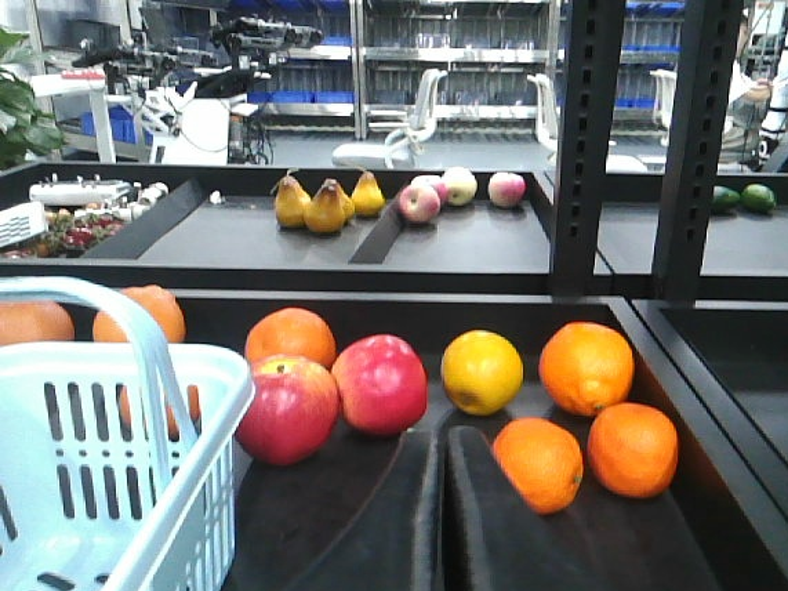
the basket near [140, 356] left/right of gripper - Left
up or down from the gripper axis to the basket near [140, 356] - Down
